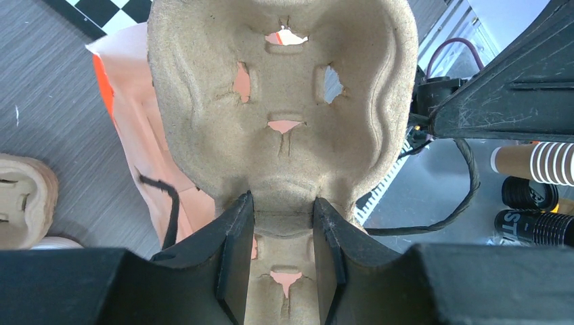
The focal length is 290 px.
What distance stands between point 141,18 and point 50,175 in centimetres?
22.3

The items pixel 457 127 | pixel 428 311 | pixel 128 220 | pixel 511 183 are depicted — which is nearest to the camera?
pixel 428 311

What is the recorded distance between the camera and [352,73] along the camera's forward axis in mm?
131

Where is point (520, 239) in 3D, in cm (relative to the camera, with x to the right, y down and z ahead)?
(53.3, 17.1, 66.1)

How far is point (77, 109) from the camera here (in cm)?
37.4

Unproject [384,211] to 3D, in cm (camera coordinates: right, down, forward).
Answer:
(19.4, 9.3, 58.0)

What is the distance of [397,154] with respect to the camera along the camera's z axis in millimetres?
130

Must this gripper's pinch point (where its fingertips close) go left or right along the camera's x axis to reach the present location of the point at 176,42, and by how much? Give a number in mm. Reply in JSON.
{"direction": "left", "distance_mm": 40}

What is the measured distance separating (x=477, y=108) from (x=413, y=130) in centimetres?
46.6

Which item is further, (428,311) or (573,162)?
(573,162)

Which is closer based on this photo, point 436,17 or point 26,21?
point 26,21

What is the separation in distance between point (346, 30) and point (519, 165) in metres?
0.700

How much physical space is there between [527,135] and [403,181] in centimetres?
47.5

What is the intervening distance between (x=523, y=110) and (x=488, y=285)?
5.54 inches

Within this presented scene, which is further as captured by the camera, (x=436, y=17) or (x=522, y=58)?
(x=436, y=17)

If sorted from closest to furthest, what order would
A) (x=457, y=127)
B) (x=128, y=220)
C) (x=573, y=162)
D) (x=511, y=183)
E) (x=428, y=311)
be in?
(x=428, y=311) < (x=457, y=127) < (x=128, y=220) < (x=573, y=162) < (x=511, y=183)

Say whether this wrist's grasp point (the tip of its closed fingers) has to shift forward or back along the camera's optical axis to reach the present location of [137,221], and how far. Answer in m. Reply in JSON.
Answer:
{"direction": "forward", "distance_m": 0.261}

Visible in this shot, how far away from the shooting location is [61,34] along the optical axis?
0.363 m

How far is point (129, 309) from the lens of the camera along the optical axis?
0.038m

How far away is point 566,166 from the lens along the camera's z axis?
547 mm

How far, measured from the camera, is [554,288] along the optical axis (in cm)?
3.1

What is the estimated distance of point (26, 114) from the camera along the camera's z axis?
0.355 metres

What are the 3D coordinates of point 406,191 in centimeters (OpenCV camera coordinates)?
(24.5, 5.5, 59.9)

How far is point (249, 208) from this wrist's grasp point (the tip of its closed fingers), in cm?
2.8

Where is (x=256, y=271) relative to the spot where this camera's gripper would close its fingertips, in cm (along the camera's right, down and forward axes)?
(-1.5, 4.2, 1.3)

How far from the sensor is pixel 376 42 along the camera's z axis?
0.114 meters

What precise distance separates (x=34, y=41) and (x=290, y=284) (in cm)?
42.3
